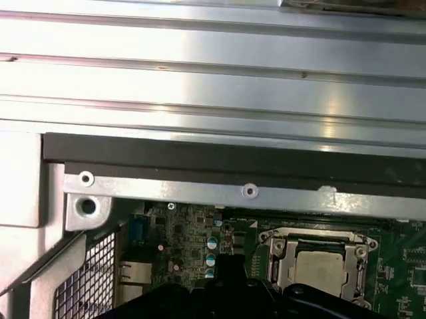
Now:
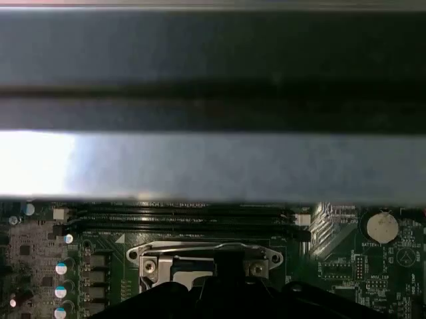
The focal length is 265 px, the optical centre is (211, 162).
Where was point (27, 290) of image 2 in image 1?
[179, 259]
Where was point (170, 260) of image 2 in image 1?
[296, 242]
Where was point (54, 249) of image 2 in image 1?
[201, 230]
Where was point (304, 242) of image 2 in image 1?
[395, 233]
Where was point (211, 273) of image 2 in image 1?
[328, 253]
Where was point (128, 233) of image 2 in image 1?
[260, 220]
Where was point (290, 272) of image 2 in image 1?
[382, 255]
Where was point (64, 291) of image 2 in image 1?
[213, 261]
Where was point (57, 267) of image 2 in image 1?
[208, 243]
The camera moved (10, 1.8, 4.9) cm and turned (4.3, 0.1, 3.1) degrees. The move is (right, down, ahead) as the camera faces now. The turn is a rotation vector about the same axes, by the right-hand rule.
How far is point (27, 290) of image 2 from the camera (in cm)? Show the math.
Same point in image 1: (179, 259)
Lens distortion: small
Corrected for the turn = (179, 259) rotated by (-4.3, -0.1, -3.1) degrees = (184, 284)
Parallax in x = 184 - 27 = 157 px
Pixels from centre = 184 - 211 = -27 px
Depth = (focal length × move right - pixels from centre × move ahead) / parallax = (265 × 10 - (-27) × 4.9) / 157 = (2650 - (-132.3)) / 157 = 2782.3 / 157 = 17.7 cm
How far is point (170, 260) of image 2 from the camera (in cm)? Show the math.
Same point in image 1: (296, 242)
Lens distortion: small
Corrected for the turn = (296, 242) rotated by (-4.3, -0.1, -3.1) degrees = (302, 259)
Parallax in x = 302 - 170 = 132 px
Pixels from centre = 302 - 211 = 91 px
Depth = (focal length × move right - pixels from centre × move ahead) / parallax = (265 × 10 - 91 × 4.9) / 132 = (2650 - 445.9) / 132 = 2204.1 / 132 = 16.7 cm
